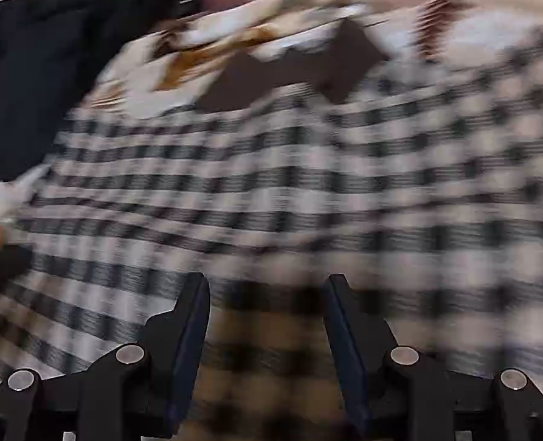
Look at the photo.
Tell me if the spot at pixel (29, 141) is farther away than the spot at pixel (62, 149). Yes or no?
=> yes
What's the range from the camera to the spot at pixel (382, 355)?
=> about 8.1 centimeters
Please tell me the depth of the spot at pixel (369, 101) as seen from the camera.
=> about 24.2 centimeters
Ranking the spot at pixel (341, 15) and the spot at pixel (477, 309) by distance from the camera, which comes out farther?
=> the spot at pixel (341, 15)
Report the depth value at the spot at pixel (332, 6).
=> about 39.6 centimeters
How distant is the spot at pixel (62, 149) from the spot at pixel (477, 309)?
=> about 35.3 centimeters
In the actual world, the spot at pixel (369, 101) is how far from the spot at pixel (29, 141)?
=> about 42.0 centimeters
